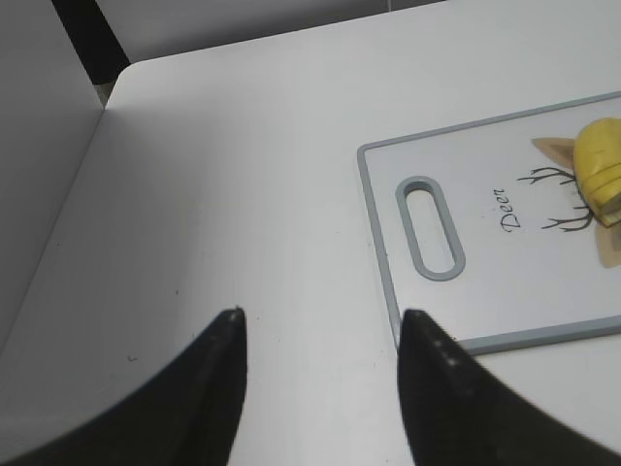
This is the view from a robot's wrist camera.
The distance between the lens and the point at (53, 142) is 50 centimetres.
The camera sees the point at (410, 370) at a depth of 12 centimetres.
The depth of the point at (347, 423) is 31 centimetres.
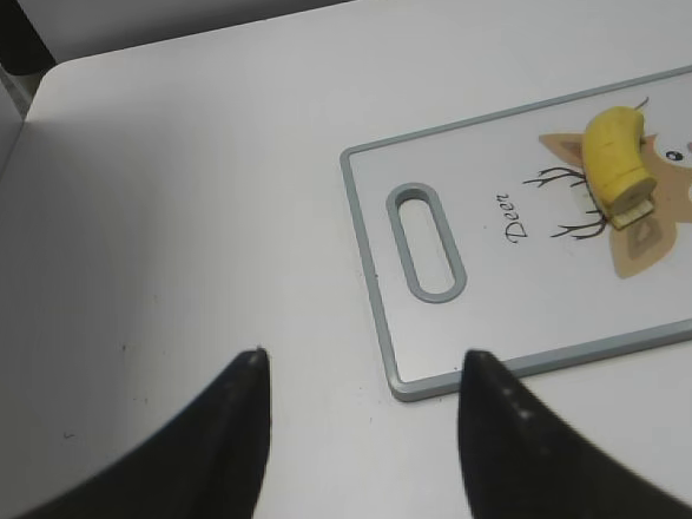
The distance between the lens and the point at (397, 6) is 60 centimetres.
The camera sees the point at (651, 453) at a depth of 31 centimetres.
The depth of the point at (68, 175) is 51 centimetres.
